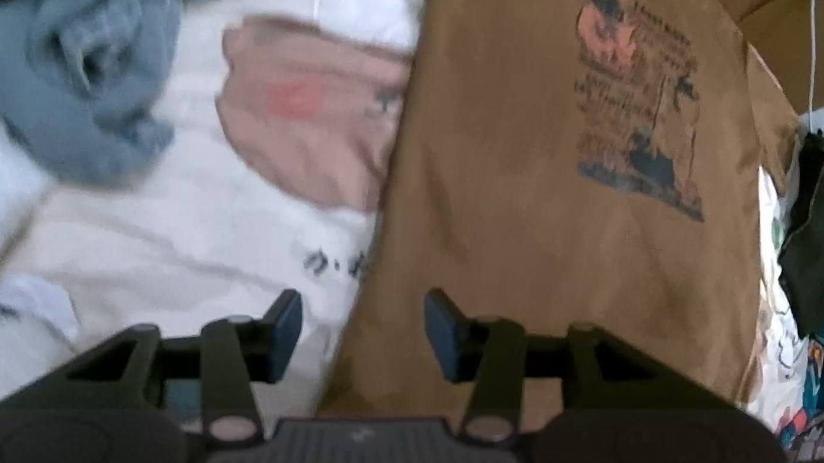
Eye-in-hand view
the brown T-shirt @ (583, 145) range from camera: 33.1 cm
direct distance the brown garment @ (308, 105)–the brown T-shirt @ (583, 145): 22.8 cm
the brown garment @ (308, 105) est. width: 11.9 cm
